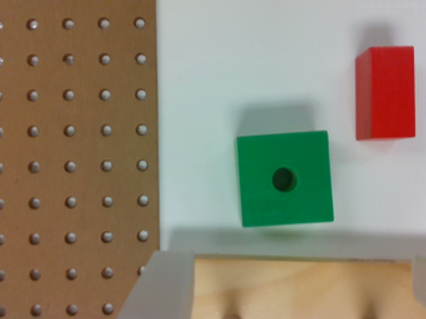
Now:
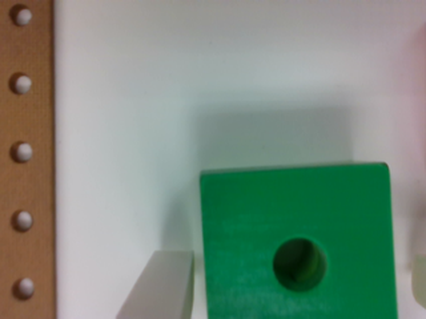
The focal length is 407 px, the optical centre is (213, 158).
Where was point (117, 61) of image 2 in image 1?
[190, 82]
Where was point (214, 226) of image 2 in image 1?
[243, 161]
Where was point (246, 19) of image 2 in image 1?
[257, 59]
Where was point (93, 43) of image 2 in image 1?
[177, 72]
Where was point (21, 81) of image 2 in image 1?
[140, 93]
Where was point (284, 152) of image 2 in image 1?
[277, 128]
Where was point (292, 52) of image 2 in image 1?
[281, 76]
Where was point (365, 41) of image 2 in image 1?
[319, 70]
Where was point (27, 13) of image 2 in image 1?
[143, 57]
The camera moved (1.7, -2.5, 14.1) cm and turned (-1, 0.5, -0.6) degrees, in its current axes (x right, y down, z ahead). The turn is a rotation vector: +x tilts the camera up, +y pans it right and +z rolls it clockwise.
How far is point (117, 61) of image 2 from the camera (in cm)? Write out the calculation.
Same point in image 1: (190, 82)
Lens distortion: small
Corrected for the turn = (190, 82) rotated by (1, -0.5, 0.6) degrees = (187, 74)
Parallax in x = 187 - 117 = 70 px
Pixels from centre = 187 - 213 = -26 px
Depth = (focal length * move right - pixels from centre * move ahead) / parallax = (407 * 1.7 - (-26) * 14.1) / 70 = (691.9 - (-366.6)) / 70 = 1058.5 / 70 = 15.1 cm
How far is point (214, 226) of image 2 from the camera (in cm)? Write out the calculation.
Same point in image 1: (243, 161)
Lens distortion: small
Corrected for the turn = (243, 161) rotated by (1, -0.5, 0.6) degrees = (239, 154)
Parallax in y = 154 - 226 = -72 px
Pixels from centre = 154 - 158 = -4 px
Depth = (focal length * move down - pixels from centre * move ahead) / parallax = (407 * (-2.5) - (-4) * 14.1) / (-72) = (-1017.5 - (-56.4)) / (-72) = -961.1 / (-72) = 13.3 cm
